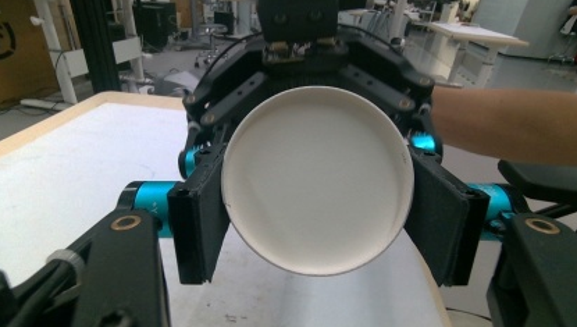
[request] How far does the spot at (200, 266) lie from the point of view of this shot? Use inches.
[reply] 3.1 inches
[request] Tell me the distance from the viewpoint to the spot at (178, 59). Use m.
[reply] 3.284 metres
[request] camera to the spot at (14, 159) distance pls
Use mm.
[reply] 377 millimetres
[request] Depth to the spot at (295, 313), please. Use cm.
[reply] 23.2 centimetres
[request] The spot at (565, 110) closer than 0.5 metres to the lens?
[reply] Yes
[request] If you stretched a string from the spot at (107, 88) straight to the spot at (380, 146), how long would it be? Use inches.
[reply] 56.7 inches
